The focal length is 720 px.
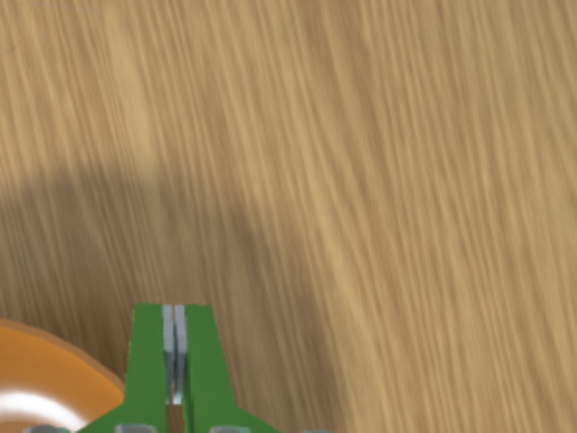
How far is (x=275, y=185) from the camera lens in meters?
0.283

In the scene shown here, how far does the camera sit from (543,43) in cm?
27.8

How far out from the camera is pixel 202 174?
0.285 m

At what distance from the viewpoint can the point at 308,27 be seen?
28.3 cm
